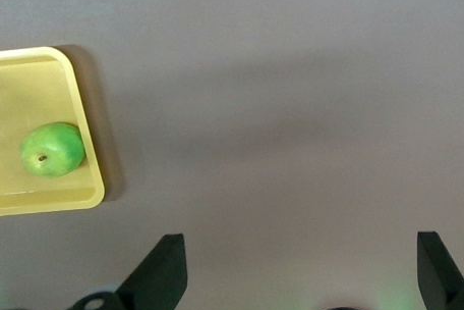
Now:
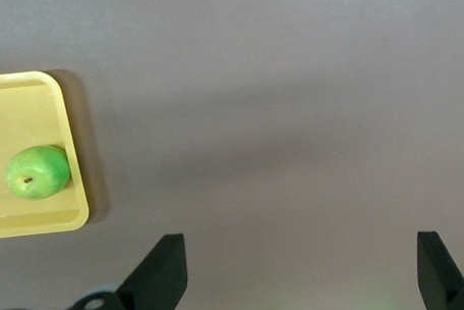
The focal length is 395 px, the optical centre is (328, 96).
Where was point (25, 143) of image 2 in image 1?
[39, 120]
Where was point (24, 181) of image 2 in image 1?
[39, 158]
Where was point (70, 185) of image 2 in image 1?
[85, 163]
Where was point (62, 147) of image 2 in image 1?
[75, 124]
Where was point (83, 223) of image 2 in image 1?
[99, 201]
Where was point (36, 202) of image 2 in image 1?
[51, 180]
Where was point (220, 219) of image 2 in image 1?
[236, 199]
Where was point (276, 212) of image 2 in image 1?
[293, 193]
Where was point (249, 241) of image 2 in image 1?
[266, 221]
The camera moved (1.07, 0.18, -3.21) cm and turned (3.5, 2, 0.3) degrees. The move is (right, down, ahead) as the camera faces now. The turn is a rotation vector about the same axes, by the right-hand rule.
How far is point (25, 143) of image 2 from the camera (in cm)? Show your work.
In image 1: (39, 120)
Lens distortion: small
Corrected for the turn = (39, 120) rotated by (-3.5, -2, -0.3) degrees = (16, 147)
Disparity in x = 16 - 25 = -9 px, too small to triangulate
Depth ≈ 63.2 cm
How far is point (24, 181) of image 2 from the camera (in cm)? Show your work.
In image 1: (39, 158)
Lens distortion: small
Corrected for the turn = (39, 158) rotated by (-3.5, -2, -0.3) degrees = (14, 187)
Disparity in x = 14 - 24 = -10 px
Pixels from centre = 14 - 328 = -314 px
Depth = (focal length * move right - pixels from centre * move ahead) / disparity = (395 * 1.07 - (-314) * (-3.21)) / (-10) = (422.65 - 1007.94) / (-10) = -585.29 / (-10) = 58.5 cm
